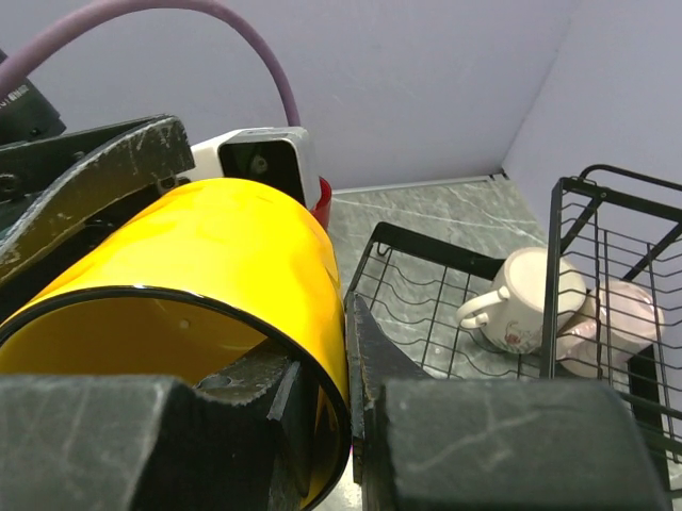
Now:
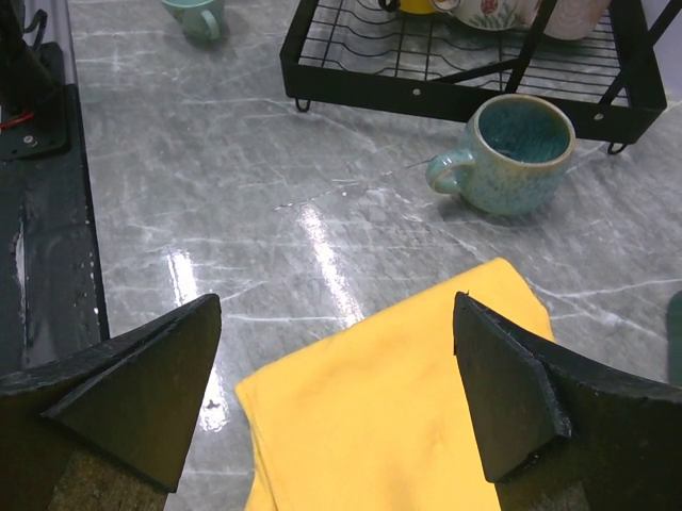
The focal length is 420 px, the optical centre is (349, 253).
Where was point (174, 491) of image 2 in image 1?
on the gripper
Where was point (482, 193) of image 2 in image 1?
out of view
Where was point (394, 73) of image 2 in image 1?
hidden
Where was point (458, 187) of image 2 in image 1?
out of view
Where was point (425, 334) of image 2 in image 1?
out of view
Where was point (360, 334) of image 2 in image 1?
out of view
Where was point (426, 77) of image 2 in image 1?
hidden
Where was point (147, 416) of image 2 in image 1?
on the gripper
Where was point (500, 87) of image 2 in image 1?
hidden
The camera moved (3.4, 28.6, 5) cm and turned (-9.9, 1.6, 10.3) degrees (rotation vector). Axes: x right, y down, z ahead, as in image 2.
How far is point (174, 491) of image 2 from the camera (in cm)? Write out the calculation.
Same point in image 1: it moves with the camera, so can't triangulate
Estimated depth ≈ 11.2 cm
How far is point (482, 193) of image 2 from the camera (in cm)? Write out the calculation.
Same point in image 1: out of view, so can't triangulate
Estimated depth ≈ 39.8 cm
